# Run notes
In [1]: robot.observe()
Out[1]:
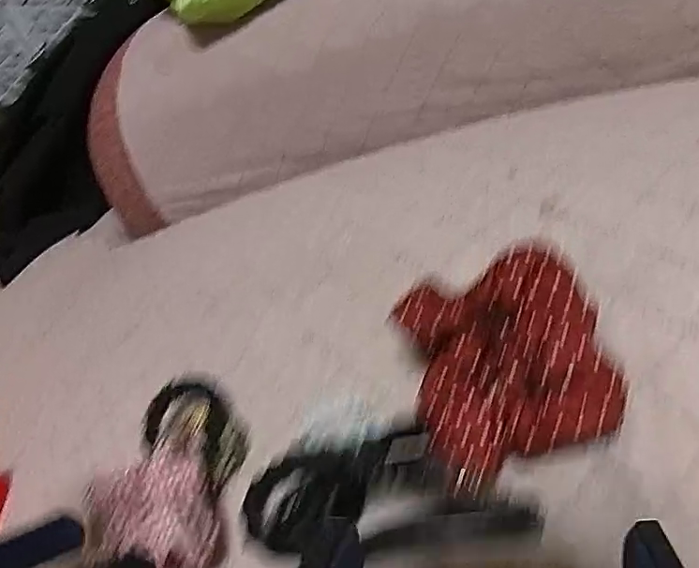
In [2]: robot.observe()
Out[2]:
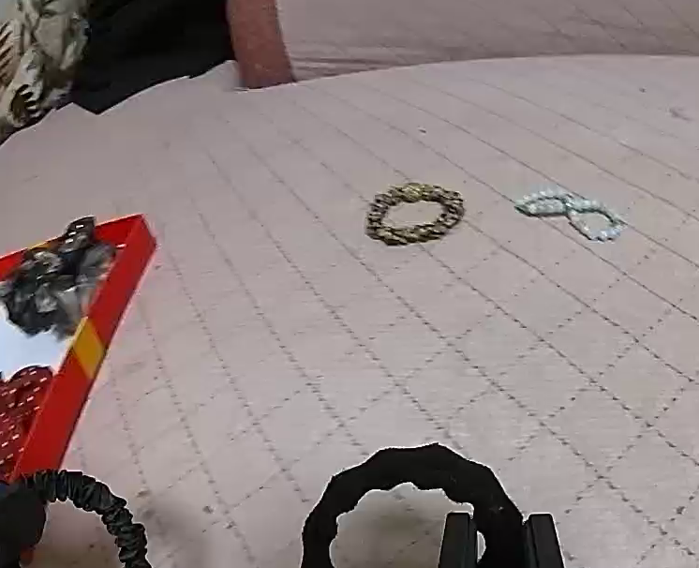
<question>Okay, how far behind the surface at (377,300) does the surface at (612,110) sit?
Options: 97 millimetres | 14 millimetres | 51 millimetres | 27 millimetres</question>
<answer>97 millimetres</answer>
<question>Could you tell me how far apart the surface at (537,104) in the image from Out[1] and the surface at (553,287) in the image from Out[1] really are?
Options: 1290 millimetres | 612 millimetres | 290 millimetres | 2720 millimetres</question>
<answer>290 millimetres</answer>
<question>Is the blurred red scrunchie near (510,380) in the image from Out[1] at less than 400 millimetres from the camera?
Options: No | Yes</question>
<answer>Yes</answer>
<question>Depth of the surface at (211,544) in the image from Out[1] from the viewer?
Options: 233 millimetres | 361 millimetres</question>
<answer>233 millimetres</answer>
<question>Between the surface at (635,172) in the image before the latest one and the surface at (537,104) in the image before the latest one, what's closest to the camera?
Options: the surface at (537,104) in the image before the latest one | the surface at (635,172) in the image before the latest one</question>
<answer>the surface at (635,172) in the image before the latest one</answer>
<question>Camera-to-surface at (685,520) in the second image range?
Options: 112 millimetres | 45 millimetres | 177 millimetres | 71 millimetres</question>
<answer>177 millimetres</answer>
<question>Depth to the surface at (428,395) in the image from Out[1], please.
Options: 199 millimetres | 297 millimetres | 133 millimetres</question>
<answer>199 millimetres</answer>
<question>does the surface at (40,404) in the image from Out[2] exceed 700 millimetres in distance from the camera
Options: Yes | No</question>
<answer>No</answer>
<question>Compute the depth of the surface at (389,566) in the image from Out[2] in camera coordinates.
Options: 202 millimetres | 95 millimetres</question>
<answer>202 millimetres</answer>
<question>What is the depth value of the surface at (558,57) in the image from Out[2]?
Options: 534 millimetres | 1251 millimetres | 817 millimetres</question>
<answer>534 millimetres</answer>
